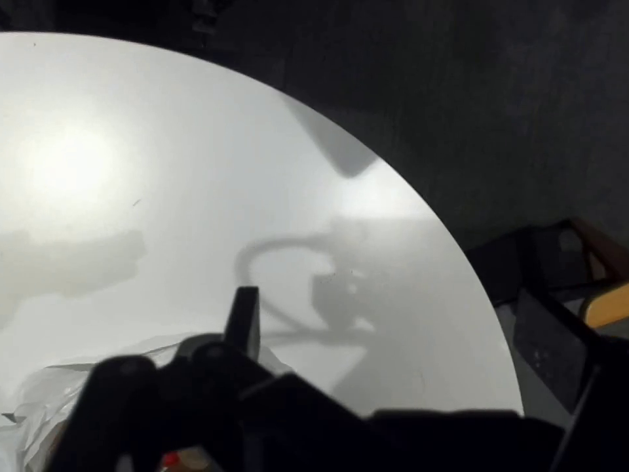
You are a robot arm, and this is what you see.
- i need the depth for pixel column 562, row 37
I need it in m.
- 1.34 m
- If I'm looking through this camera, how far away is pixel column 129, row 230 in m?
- 0.46 m
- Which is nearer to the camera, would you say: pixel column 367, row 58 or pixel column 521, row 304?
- pixel column 521, row 304
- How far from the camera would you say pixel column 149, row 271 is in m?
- 0.47 m
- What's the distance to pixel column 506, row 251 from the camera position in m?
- 1.27 m
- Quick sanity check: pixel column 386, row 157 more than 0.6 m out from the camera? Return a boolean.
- true
